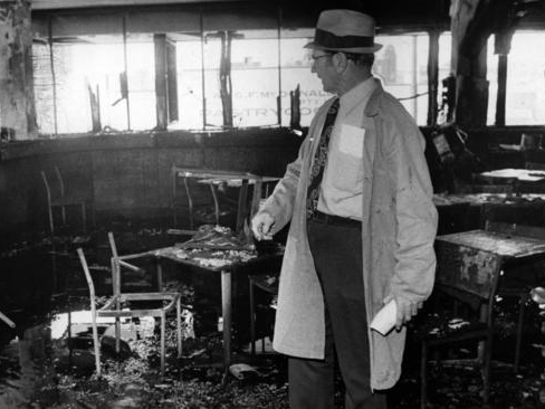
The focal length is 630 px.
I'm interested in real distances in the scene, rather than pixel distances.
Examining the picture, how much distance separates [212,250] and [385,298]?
2633mm

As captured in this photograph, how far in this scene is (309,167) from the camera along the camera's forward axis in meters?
3.15

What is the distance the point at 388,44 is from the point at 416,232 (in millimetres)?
13627

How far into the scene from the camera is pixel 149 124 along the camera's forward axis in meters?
15.8

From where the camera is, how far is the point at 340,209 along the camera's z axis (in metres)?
2.98

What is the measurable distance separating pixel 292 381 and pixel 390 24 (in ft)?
39.1

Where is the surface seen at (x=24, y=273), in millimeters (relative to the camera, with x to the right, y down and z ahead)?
(-3279, 907, 8201)

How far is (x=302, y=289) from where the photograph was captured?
3123mm

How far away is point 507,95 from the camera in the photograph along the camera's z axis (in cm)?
1454

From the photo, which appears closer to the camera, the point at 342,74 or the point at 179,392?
the point at 342,74

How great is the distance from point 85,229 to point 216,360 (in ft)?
21.1

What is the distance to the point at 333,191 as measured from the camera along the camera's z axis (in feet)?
9.84

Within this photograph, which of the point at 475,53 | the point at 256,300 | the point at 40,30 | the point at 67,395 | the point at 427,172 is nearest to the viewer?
the point at 427,172

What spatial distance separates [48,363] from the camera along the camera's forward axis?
5.15 m

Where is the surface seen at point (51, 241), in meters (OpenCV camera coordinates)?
(-3.60, 0.61, 10.15)

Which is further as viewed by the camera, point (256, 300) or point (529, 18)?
point (529, 18)

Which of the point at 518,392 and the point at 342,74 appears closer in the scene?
the point at 342,74

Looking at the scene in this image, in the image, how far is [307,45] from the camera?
2952 mm

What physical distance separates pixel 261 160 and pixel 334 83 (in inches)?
385

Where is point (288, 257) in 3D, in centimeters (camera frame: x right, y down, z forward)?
(8, 27, 319)

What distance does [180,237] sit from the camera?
34.2 feet

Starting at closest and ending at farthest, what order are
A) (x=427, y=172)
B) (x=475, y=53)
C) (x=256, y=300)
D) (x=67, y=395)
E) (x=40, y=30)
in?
1. (x=427, y=172)
2. (x=67, y=395)
3. (x=256, y=300)
4. (x=475, y=53)
5. (x=40, y=30)

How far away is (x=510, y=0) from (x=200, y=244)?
783 centimetres
